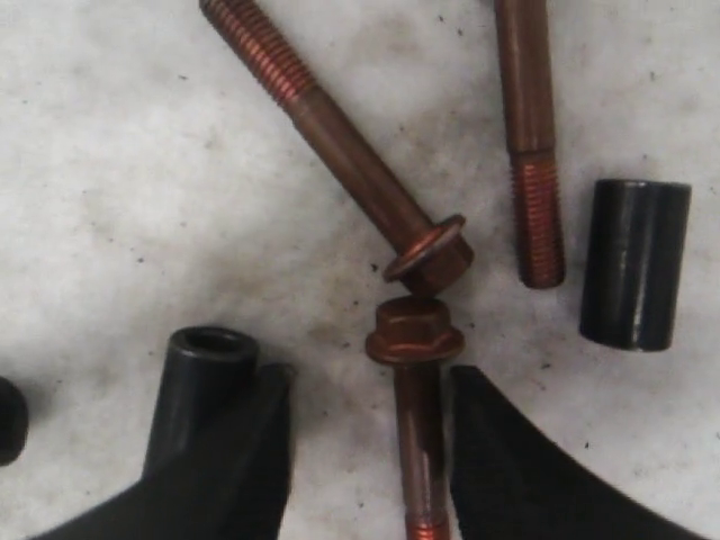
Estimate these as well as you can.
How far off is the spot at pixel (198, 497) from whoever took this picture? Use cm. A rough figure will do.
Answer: 7 cm
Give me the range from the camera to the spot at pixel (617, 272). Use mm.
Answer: 111 mm
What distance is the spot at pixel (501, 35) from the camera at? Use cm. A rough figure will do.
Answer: 11 cm
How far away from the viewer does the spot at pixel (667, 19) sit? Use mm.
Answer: 117 mm
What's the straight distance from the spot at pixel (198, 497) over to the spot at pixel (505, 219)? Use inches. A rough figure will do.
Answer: 3 in
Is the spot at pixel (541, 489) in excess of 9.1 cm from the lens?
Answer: nope
